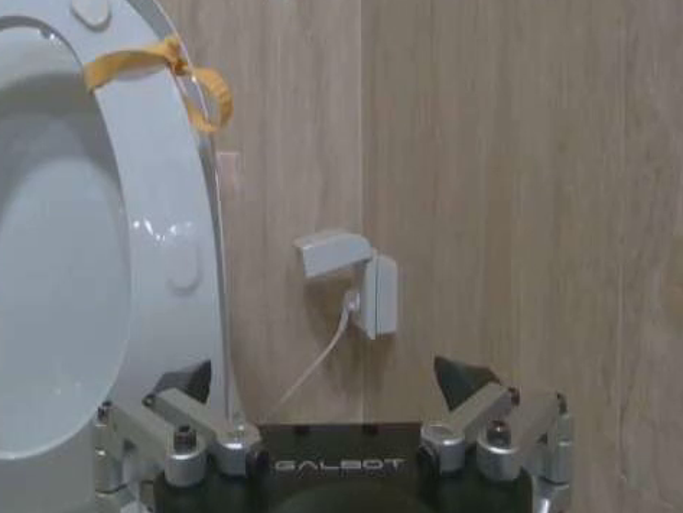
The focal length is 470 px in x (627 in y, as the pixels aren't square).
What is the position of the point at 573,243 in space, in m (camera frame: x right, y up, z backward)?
(0.217, 0.010, -0.451)

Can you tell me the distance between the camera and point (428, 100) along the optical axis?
69.7 cm

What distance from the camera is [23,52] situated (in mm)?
448

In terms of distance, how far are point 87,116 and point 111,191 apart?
67 mm

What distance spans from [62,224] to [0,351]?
0.368 feet

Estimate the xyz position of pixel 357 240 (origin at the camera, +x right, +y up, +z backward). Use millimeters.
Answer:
(26, 20, -764)

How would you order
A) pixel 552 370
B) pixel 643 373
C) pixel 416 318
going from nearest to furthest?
pixel 643 373 → pixel 552 370 → pixel 416 318

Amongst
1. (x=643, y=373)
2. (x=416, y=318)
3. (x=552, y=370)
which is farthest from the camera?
(x=416, y=318)

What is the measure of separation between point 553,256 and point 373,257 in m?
0.342

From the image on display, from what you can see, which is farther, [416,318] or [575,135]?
[416,318]

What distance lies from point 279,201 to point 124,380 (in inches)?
17.86

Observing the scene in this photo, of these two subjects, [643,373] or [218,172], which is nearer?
[643,373]

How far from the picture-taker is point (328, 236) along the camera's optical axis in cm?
77.6

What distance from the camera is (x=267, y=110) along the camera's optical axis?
804 mm

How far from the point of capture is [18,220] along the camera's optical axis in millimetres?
469

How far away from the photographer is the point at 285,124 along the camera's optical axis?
2.665 ft

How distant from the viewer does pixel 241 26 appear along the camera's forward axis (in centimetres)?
79.3

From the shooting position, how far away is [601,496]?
43.4 centimetres

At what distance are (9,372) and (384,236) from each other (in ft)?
1.920

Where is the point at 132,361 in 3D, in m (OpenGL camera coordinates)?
(-0.178, -0.067, -0.391)

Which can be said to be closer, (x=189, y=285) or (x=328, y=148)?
(x=189, y=285)

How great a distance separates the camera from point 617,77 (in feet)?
1.316

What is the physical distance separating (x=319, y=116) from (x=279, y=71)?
0.092 meters
